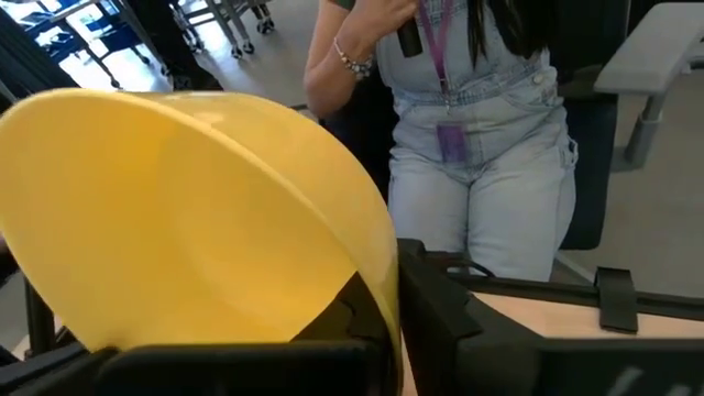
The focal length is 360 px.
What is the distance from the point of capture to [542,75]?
606mm

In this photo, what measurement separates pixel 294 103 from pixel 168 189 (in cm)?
267.6

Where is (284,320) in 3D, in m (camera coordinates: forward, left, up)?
(0.143, 0.028, -0.048)

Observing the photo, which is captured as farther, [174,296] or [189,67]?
[189,67]

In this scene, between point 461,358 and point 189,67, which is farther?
point 189,67

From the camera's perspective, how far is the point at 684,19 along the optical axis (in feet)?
1.81

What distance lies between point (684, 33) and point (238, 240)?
2.376 ft

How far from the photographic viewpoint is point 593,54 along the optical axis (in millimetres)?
640

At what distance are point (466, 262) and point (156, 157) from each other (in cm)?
30.7

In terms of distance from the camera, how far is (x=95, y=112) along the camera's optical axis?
98mm

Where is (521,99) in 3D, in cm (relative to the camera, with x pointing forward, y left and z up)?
(60.0, -28.3, 17.3)

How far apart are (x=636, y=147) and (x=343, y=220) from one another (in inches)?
33.90

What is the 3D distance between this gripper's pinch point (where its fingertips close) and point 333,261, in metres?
0.03

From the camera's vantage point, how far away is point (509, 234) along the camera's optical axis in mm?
612

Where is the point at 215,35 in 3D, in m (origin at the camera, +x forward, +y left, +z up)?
(3.893, 1.539, 1.828)

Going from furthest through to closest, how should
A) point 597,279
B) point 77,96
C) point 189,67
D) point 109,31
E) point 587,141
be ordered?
point 109,31 → point 587,141 → point 189,67 → point 597,279 → point 77,96

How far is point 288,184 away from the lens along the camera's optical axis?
0.215ft

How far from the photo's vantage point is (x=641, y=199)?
1075 millimetres

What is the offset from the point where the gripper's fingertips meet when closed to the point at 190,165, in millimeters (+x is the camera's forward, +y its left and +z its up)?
(17, 69, 32)

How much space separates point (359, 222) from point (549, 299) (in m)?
0.32

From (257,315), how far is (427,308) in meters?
0.09

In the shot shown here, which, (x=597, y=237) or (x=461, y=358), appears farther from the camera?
(x=597, y=237)

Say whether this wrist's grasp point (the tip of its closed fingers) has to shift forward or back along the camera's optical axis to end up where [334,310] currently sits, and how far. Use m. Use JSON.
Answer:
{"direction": "back", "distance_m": 0.041}

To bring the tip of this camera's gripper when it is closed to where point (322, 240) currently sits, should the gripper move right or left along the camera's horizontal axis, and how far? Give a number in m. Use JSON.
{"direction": "left", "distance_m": 0.022}

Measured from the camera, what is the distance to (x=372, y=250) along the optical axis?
0.08m

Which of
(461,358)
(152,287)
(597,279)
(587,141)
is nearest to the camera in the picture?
(461,358)

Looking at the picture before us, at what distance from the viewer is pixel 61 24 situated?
10.179 feet
